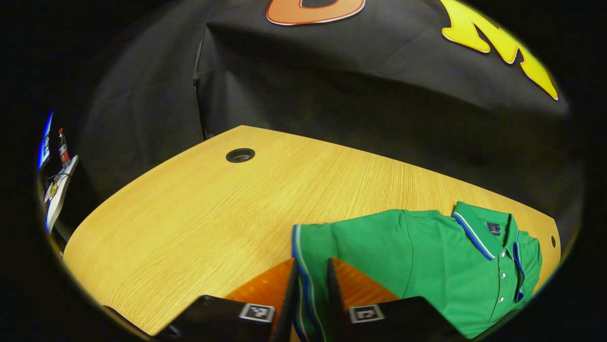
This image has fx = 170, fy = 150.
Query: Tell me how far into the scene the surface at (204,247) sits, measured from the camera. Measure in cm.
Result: In camera coordinates, the surface at (204,247) has a depth of 14.6 centimetres.
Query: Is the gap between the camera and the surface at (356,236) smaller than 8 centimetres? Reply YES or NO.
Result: NO
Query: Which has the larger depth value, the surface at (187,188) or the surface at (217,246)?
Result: Between the surface at (217,246) and the surface at (187,188), the one that lies farther from the camera is the surface at (187,188).
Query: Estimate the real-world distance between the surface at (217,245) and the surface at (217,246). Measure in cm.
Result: distance from the surface at (217,245) to the surface at (217,246) is roughly 0.1 centimetres
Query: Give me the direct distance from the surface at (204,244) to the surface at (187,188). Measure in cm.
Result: The direct distance between the surface at (204,244) and the surface at (187,188) works out to 13.5 centimetres.
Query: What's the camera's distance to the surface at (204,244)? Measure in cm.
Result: The camera sees the surface at (204,244) at a depth of 15.0 centimetres.
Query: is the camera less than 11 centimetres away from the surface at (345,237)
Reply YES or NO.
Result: NO
